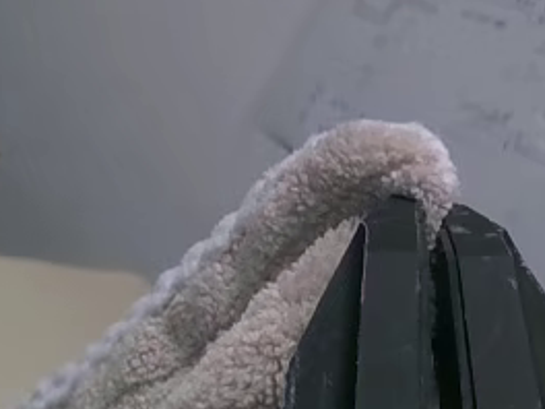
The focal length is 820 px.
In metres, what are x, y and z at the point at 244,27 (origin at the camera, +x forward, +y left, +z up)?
(1.556, 0.051, 0.340)

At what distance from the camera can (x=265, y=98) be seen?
1.515 metres

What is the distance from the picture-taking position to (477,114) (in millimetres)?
1318

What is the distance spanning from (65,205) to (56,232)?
5.8 centimetres

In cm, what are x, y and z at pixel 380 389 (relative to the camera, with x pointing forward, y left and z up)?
(8.6, -1.2, -2.0)

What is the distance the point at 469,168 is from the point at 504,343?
4.150 feet

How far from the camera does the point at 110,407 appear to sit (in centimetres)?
14.9

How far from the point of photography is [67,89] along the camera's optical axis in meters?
1.748

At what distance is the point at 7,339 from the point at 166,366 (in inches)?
29.81

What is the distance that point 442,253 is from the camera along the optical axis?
109mm

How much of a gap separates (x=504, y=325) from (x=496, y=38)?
130.8 cm

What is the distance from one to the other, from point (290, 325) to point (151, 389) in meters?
0.030

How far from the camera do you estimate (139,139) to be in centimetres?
164.1

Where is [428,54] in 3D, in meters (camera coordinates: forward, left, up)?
(1.372, -0.270, 0.258)

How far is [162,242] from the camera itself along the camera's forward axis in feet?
5.208

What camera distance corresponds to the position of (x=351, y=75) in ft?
4.712

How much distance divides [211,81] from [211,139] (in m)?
0.115

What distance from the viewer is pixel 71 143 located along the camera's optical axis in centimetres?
172.6
